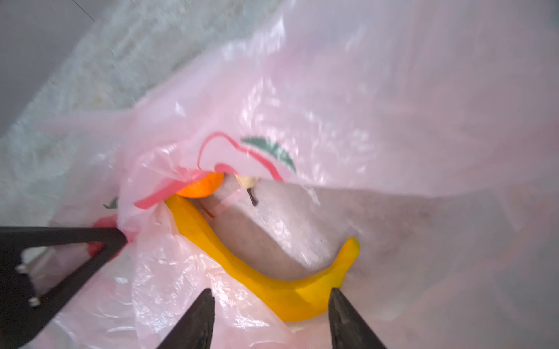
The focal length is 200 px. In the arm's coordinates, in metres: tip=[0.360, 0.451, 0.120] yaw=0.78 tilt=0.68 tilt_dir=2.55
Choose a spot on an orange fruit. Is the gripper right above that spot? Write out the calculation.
Orange fruit: pixel (201, 189)
Going straight down, the gripper lands at: (283, 262)
Offset right in the picture ~ -0.072 m
Offset up in the picture ~ 0.064 m
Picture right, in the arm's axes = (cos(yaw), sin(yaw)) = (cos(0.78), sin(0.78)) = (0.711, 0.703)
Picture up, in the arm's axes = (-sin(yaw), cos(yaw)) = (-0.703, 0.711)
Move = offset right * picture right + offset up * picture up = -0.072 * (0.711, 0.703) + 0.064 * (-0.703, 0.711) = (-0.096, -0.005) m
Target = tip + move = (0.360, 0.451) + (-0.096, -0.005) = (0.264, 0.446) m
Distance to move = sqrt((-0.096)**2 + (-0.005)**2) = 0.096 m
Lined up (within 0.02 m)? 0.096 >= 0.02, so no
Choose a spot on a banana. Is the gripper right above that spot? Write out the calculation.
Banana: pixel (297, 299)
Going straight down, the gripper lands at: (283, 262)
Offset right in the picture ~ 0.014 m
Offset up in the picture ~ -0.023 m
Picture right, in the arm's axes = (cos(yaw), sin(yaw)) = (cos(0.78), sin(0.78)) = (0.711, 0.703)
Picture up, in the arm's axes = (-sin(yaw), cos(yaw)) = (-0.703, 0.711)
Move = offset right * picture right + offset up * picture up = 0.014 * (0.711, 0.703) + (-0.023) * (-0.703, 0.711) = (0.026, -0.007) m
Target = tip + move = (0.360, 0.451) + (0.026, -0.007) = (0.386, 0.444) m
Distance to move = sqrt(0.026**2 + (-0.007)**2) = 0.027 m
Lined up (within 0.02 m)? 0.027 >= 0.02, so no
